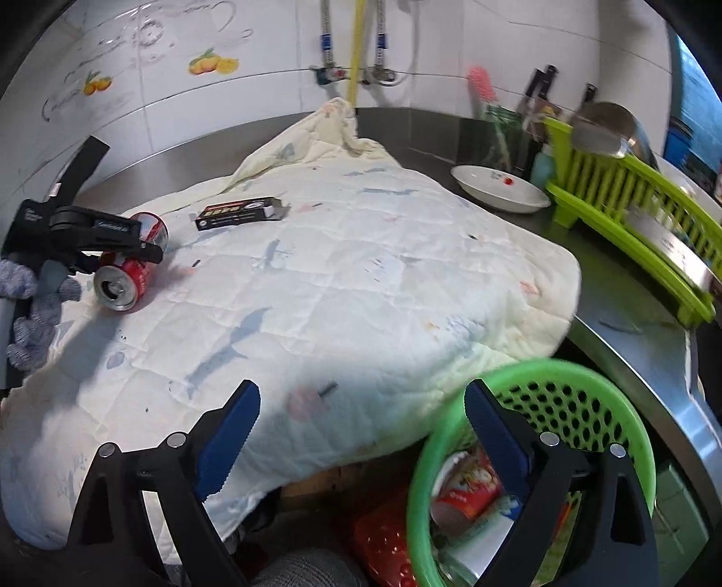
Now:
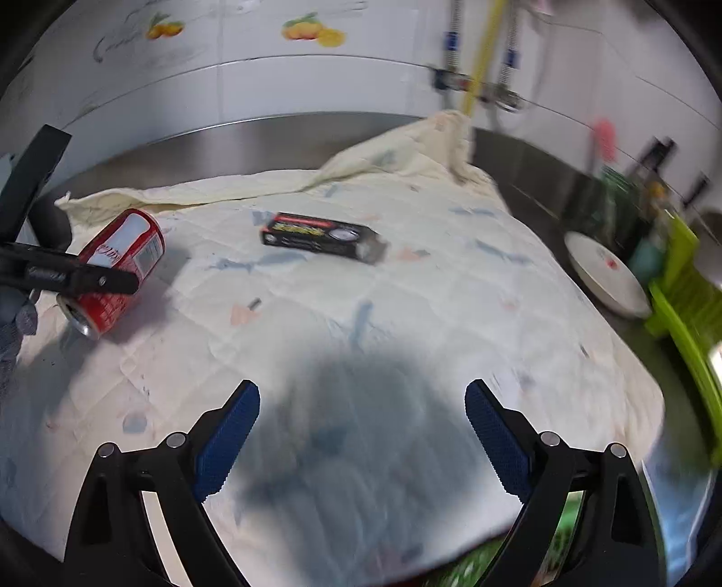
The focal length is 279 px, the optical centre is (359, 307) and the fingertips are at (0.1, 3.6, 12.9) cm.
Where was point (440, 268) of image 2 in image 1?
[331, 209]
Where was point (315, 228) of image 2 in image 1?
[233, 207]
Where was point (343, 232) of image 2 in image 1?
[254, 204]
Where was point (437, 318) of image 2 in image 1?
[329, 238]
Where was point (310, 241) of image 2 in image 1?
[231, 216]
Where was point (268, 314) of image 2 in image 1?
[205, 266]
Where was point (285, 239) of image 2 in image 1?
[213, 221]
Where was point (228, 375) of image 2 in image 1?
[181, 306]
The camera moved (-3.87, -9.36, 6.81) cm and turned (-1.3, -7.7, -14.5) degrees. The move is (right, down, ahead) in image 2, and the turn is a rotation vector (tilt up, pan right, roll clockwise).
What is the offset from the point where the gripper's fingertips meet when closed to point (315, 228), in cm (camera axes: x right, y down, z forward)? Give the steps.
Match in image 1: (233, 207)
Lens distortion: too large to triangulate
Estimated depth ≈ 27.7 cm
Right of the camera ≈ -4.6 cm
Down from the camera ≈ -8.1 cm
From the fingertips = (right, down, depth) - fingertips = (-4.6, -8.1, 27.7) - (0.1, 3.6, 12.9) = (-4.7, -11.7, 14.8) cm
If I closed now, would that point be between the fingertips? no
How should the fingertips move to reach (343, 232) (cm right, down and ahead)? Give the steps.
Match in image 1: (254, 204)
Lens distortion: too large to triangulate
Estimated depth ≈ 27.4 cm
Right of the camera ≈ -1.6 cm
Down from the camera ≈ -7.6 cm
From the fingertips = (right, down, depth) - fingertips = (-1.6, -7.6, 27.4) - (0.1, 3.6, 12.9) = (-1.7, -11.2, 14.5) cm
If I closed now, would that point be between the fingertips? no
